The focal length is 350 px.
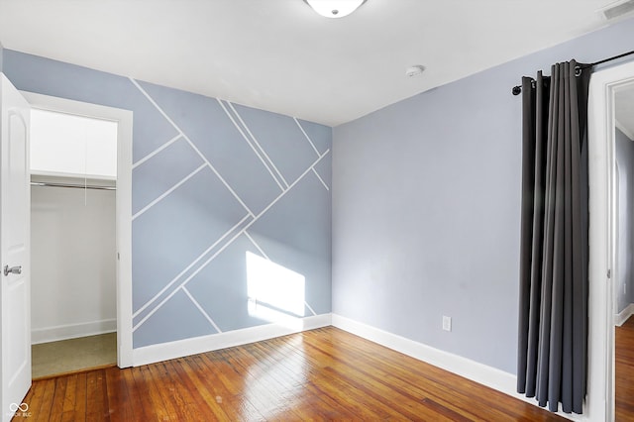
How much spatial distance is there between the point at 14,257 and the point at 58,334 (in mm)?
1870

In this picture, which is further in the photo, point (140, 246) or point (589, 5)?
point (140, 246)

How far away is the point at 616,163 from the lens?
14.5 ft

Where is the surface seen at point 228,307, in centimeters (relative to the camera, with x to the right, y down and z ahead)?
(-91, 99, 363)

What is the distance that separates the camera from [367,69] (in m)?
2.90

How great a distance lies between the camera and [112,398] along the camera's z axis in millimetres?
2516

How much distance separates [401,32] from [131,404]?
10.2 feet

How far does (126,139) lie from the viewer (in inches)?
121

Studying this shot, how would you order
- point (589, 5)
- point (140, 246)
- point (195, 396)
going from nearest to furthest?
point (589, 5)
point (195, 396)
point (140, 246)

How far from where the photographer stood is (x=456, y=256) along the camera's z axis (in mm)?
3057

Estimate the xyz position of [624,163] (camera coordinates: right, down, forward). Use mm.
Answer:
(4187, -640, 4816)

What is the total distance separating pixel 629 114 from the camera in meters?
4.15

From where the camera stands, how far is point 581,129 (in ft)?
7.48

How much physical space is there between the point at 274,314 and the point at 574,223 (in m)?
2.92

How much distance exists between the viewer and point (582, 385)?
218 centimetres

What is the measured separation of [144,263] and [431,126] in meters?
2.90

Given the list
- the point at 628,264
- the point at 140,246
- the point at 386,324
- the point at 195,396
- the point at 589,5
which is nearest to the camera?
the point at 589,5

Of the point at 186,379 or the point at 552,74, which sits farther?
the point at 186,379

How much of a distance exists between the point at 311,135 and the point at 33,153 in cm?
291

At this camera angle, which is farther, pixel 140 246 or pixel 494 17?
pixel 140 246

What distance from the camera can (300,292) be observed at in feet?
13.7

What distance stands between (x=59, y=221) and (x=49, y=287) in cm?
70

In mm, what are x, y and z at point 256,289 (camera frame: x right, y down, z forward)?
(-659, 852, 3826)
